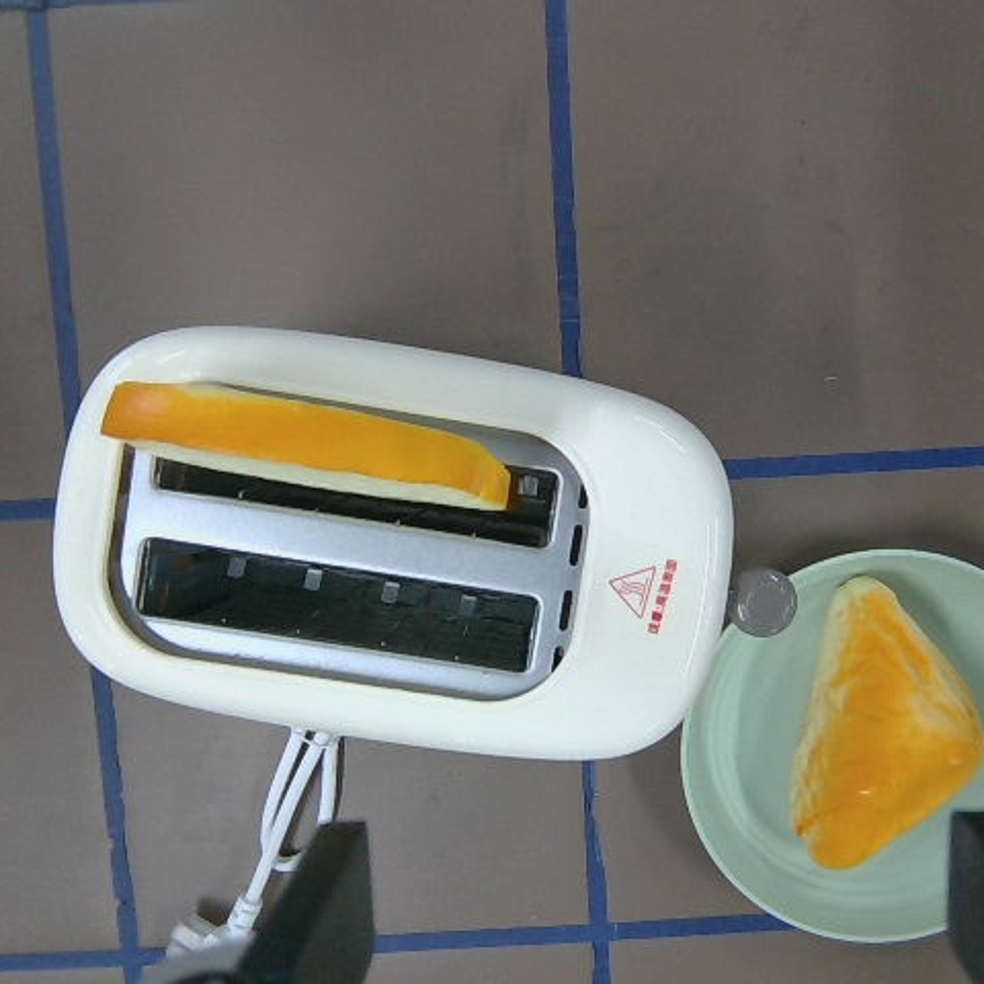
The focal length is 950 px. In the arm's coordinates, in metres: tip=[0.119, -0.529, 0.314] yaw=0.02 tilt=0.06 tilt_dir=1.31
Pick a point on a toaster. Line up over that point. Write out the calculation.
Toaster: at (544, 626)
Where the gripper would land: (612, 647)
Gap right in the image ≈ -0.022 m
Gap up in the image ≈ 0.006 m
Image right, in the arm's axes = (cos(yaw), sin(yaw)) = (cos(0.02), sin(0.02)) = (1.000, 0.020)
Image up, in the arm's axes = (-sin(yaw), cos(yaw)) = (-0.020, 1.000)
Move = gap right · image right + gap up · image up = -0.022 · (1.000, 0.020) + 0.006 · (-0.020, 1.000) = (-0.022, 0.006) m
Goal = tip + move = (0.119, -0.529) + (-0.022, 0.006) = (0.097, -0.523) m
Length of the move = √((-0.022)² + 0.006²) = 0.023 m
Lined up already (within 0.02 m)? 0.023 ≥ 0.02, so no
